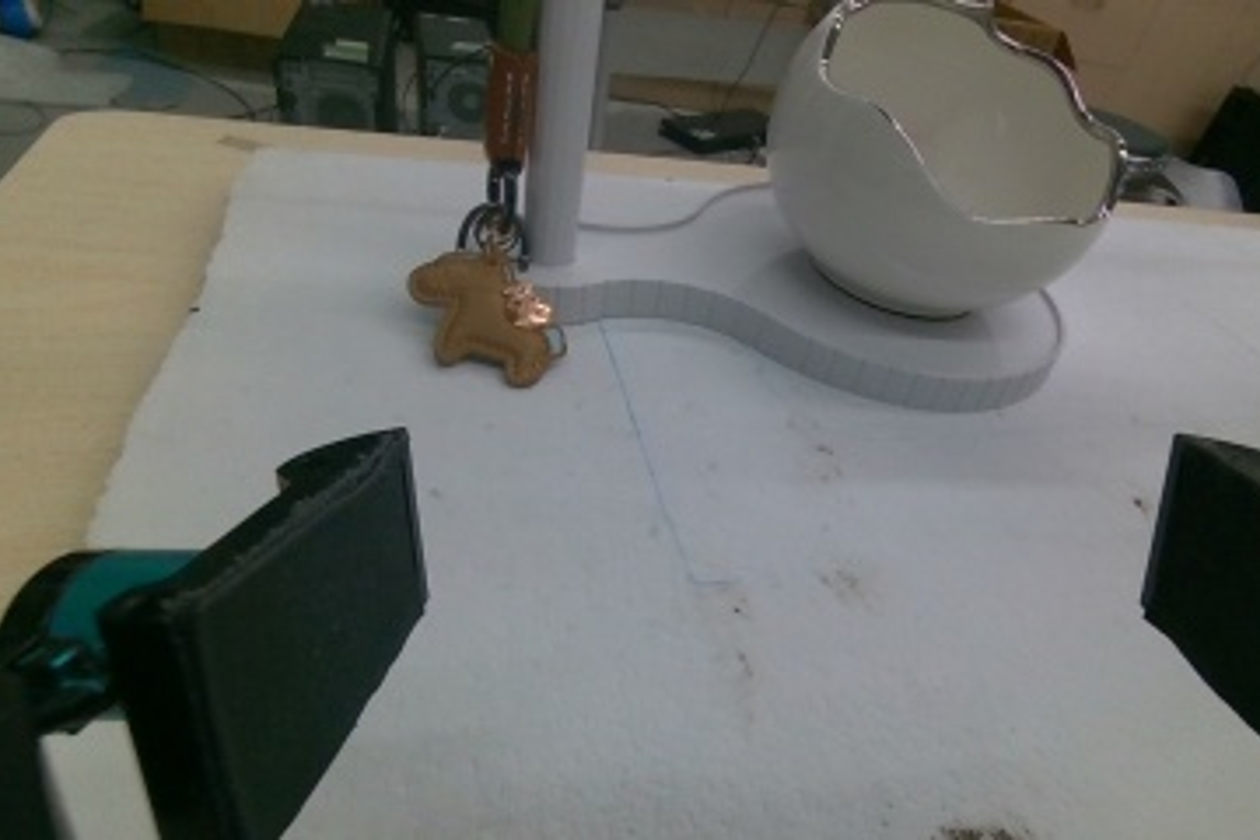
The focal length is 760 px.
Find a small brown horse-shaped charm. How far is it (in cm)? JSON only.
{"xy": [498, 327], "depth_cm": 25.0}
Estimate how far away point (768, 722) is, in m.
0.17
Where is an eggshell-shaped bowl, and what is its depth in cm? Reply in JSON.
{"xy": [922, 201], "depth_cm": 25.1}
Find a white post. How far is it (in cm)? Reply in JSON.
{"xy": [561, 106], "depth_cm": 24.7}
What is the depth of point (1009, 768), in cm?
17.5
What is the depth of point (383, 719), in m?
0.15
